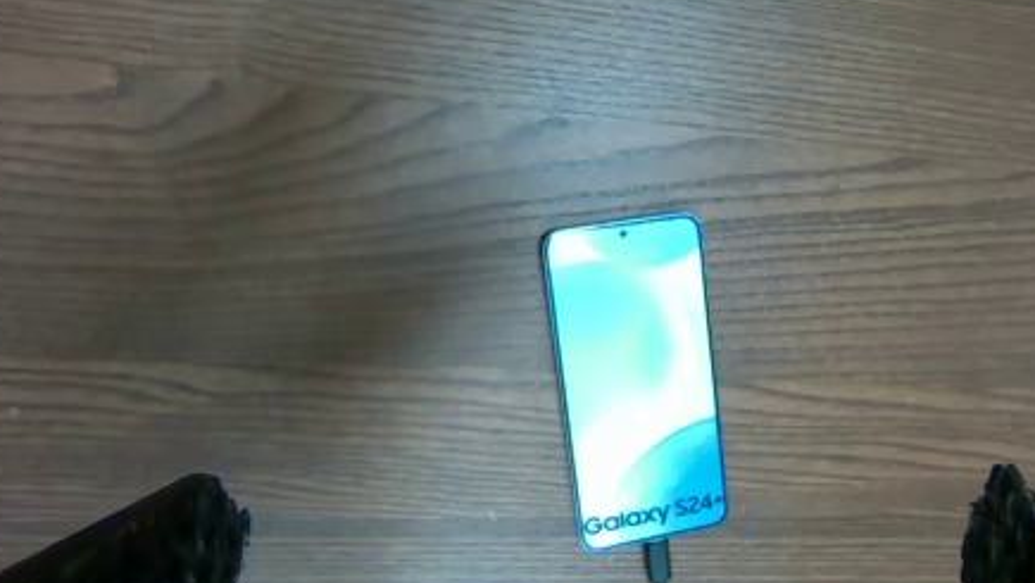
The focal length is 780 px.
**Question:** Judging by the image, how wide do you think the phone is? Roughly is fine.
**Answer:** 3 inches

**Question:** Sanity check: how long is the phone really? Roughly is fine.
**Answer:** 6 inches

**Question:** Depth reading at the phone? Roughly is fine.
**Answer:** 14 inches

